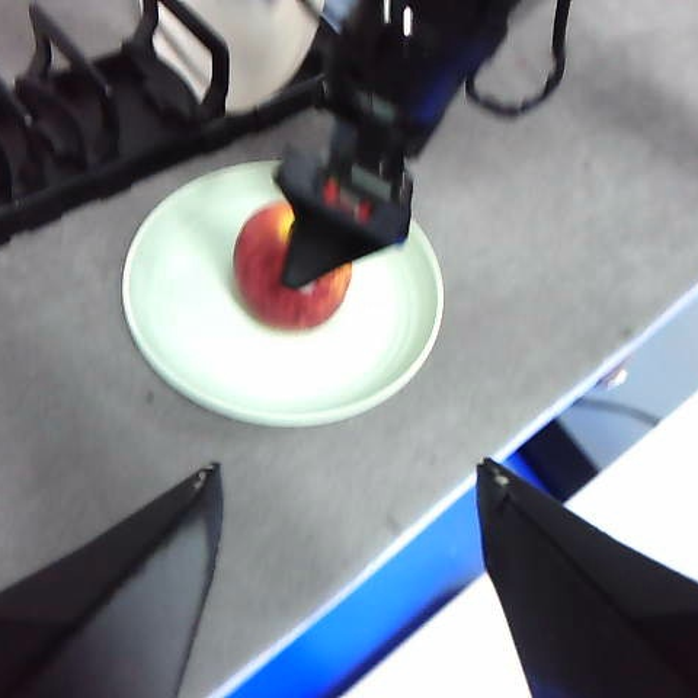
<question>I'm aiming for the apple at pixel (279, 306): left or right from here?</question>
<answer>left</answer>
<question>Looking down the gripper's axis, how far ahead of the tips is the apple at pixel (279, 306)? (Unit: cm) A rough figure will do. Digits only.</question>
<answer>26</answer>
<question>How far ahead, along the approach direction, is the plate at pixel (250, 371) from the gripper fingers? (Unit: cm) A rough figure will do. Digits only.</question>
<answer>26</answer>
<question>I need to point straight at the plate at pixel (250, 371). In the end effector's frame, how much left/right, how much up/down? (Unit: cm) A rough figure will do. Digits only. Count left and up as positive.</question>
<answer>(+6, -8)</answer>
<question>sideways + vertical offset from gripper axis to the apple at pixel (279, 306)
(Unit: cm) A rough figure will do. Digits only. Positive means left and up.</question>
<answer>(+4, -4)</answer>
